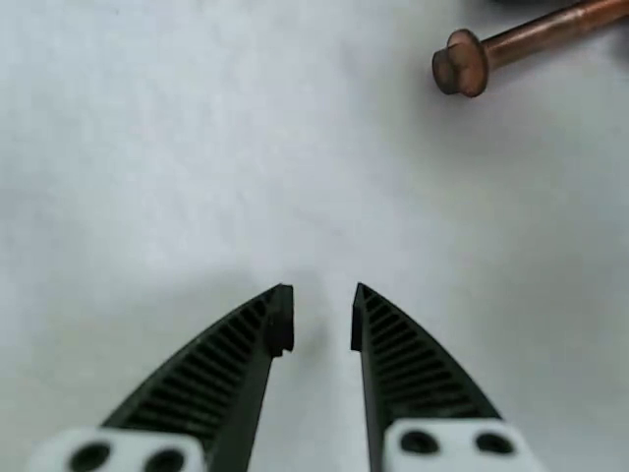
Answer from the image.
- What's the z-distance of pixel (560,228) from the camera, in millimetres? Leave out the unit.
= 144
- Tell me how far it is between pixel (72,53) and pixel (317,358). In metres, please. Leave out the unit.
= 0.138
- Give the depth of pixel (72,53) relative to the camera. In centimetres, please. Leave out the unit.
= 16.0
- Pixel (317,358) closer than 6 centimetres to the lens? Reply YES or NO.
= NO
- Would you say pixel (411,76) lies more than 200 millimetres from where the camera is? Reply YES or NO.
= NO
